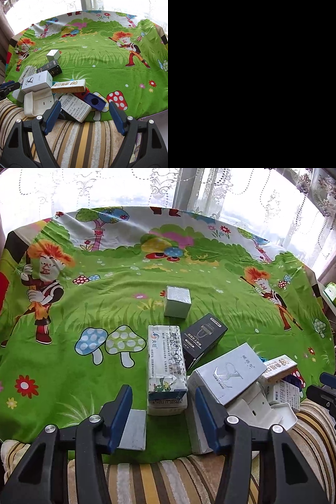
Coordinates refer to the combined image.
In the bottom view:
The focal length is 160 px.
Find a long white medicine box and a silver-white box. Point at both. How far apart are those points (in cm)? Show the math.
Long white medicine box: at (167, 367), depth ≈ 14.1 cm
Silver-white box: at (231, 375), depth ≈ 14.0 cm
Gap in the image plane ≈ 6.1 cm
Depth gap = 14.1 - 14.0 = 0.1 cm
Total distance = √(gap in the image plane² + depth gap²) = √(6.1² + 0.1²) = 6.1 cm
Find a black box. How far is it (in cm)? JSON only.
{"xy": [203, 336], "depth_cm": 20.4}
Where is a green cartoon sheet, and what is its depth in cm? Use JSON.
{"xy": [114, 313], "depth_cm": 25.4}
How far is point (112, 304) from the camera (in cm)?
26.7
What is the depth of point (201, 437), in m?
0.14
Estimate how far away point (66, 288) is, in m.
0.27
